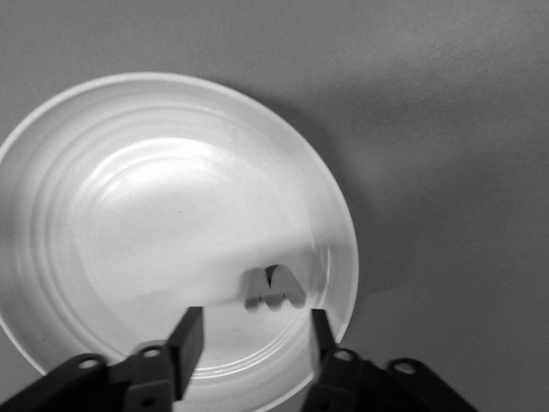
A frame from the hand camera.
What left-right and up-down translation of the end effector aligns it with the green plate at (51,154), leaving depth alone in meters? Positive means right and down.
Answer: [-0.11, -0.09]
